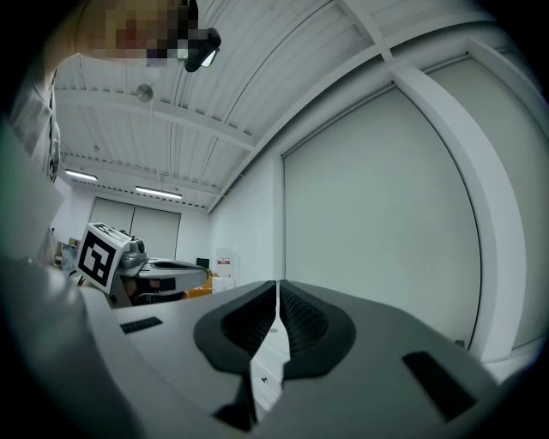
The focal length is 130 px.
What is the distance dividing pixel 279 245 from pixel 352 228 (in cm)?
75.7

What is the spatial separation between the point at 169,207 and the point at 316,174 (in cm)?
516.0

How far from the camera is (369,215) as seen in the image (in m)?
0.80

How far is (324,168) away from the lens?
1180 millimetres

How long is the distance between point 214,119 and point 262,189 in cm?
119.7

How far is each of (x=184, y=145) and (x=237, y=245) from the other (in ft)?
6.51

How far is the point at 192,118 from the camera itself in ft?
4.04

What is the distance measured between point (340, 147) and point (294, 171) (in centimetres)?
60.8

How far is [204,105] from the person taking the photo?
1.22 metres

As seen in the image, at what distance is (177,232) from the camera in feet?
13.30

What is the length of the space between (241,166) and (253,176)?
334 mm

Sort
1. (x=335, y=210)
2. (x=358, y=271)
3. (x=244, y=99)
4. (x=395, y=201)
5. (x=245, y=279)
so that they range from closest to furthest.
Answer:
(x=395, y=201), (x=358, y=271), (x=335, y=210), (x=244, y=99), (x=245, y=279)

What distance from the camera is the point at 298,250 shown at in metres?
1.26

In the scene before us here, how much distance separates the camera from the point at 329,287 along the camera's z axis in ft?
3.00

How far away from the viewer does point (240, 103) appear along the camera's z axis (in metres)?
1.26

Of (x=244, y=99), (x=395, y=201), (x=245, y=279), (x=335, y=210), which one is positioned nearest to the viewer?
(x=395, y=201)

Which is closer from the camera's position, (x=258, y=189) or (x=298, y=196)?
(x=298, y=196)

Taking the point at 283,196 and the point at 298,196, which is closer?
the point at 298,196

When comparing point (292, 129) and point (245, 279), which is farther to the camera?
point (245, 279)

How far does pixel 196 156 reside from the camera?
2.10m

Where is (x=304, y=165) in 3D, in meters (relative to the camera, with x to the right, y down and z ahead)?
(0.328, -0.606, 1.406)

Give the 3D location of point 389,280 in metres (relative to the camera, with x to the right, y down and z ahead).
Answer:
(0.711, 0.394, 0.610)

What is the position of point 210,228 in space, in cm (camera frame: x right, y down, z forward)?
(-238.5, 38.5, 441.0)
